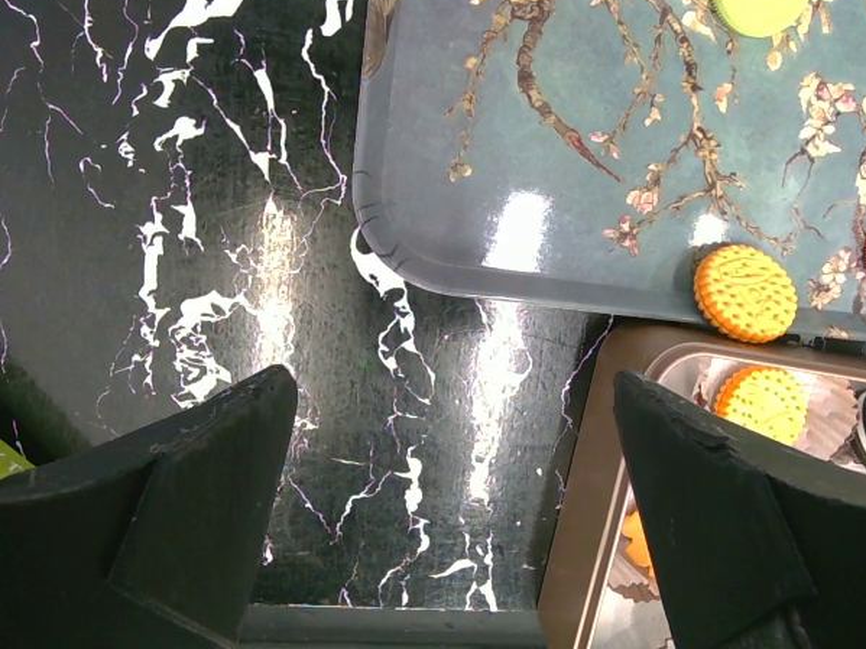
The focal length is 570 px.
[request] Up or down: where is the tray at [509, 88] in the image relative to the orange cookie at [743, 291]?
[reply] up
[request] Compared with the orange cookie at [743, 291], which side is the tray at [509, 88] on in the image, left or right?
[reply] left
